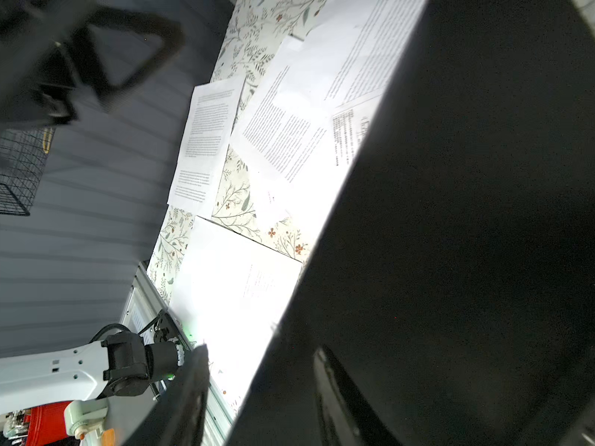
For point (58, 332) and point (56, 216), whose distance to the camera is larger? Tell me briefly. Point (58, 332) lies farther out.
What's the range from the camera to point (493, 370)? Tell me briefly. Point (493, 370) sits about 233 mm away.
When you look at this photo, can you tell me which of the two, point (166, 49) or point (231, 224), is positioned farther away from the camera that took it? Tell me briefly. Point (231, 224) is farther.
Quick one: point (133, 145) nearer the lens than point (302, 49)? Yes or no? No
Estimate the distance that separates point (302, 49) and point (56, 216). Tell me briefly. I'd say 604 mm.
